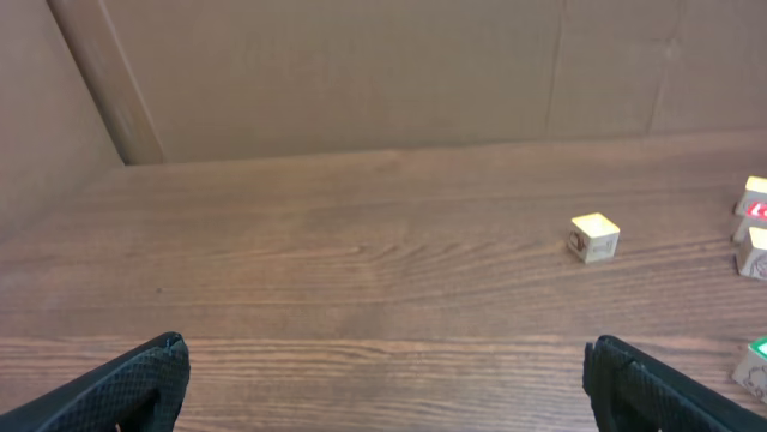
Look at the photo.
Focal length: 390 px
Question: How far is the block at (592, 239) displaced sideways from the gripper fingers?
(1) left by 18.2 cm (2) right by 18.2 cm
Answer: 2

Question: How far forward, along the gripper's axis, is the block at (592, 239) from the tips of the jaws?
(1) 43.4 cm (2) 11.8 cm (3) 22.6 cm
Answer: 3

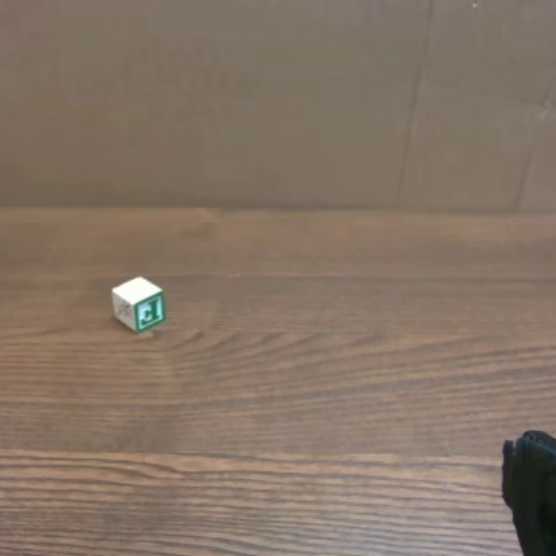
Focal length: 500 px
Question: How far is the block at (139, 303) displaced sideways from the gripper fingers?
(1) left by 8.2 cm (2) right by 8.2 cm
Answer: 1

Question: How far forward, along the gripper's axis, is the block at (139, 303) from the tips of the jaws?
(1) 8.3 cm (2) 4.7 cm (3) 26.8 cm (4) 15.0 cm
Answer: 3

